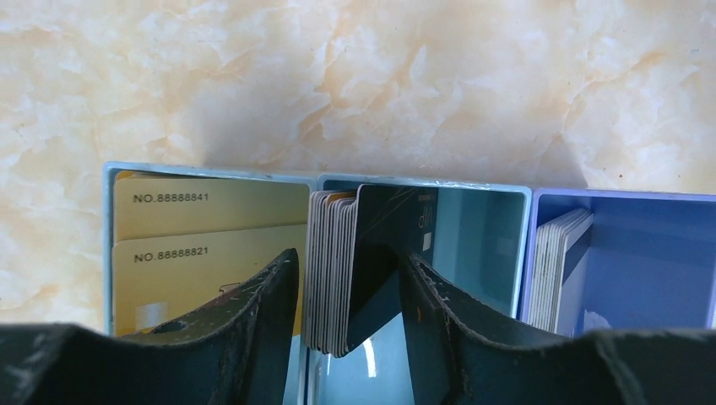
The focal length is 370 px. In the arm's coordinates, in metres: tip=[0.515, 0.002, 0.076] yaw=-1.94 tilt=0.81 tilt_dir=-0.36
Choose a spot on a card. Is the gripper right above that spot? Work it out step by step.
Card: pixel (172, 270)
Where the gripper would land: (348, 255)
Offset right in the picture ~ -0.063 m
Offset up in the picture ~ -0.002 m
Picture right, in the arm's axes = (cos(yaw), sin(yaw)) = (cos(-1.94), sin(-1.94)) = (-0.361, -0.933)
Picture up, in the arm's axes = (-sin(yaw), cos(yaw)) = (0.933, -0.361)
Move = offset right * picture right + offset up * picture up = -0.063 * (-0.361, -0.933) + (-0.002) * (0.933, -0.361) = (0.021, 0.060) m
Goal = tip + move = (0.515, 0.002) + (0.021, 0.060) = (0.536, 0.062) m
Distance to move = sqrt(0.021**2 + 0.060**2) = 0.064 m
Lined up (within 0.02 m)? 0.064 >= 0.02, so no
